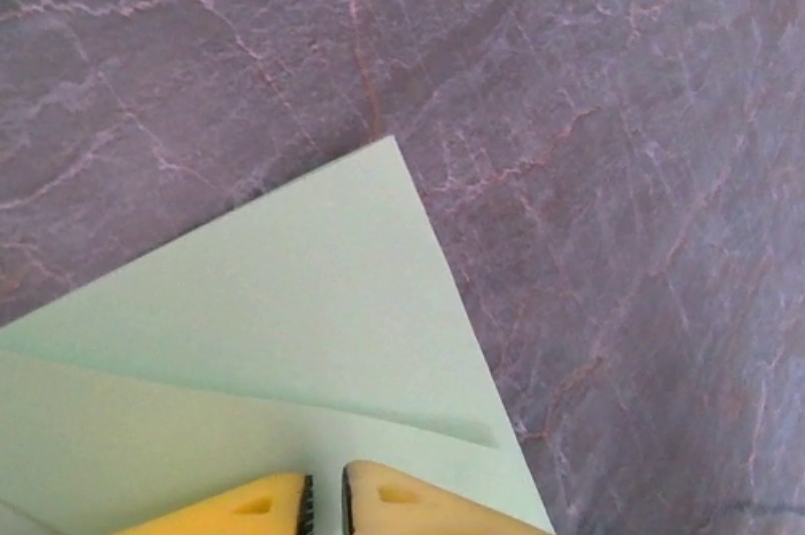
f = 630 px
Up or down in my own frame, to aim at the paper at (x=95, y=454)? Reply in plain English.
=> Up, in the camera frame.
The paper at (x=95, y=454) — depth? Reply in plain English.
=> Roughly 82 mm from the viewpoint.
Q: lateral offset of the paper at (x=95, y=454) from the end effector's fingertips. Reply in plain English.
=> That's 30 mm left.
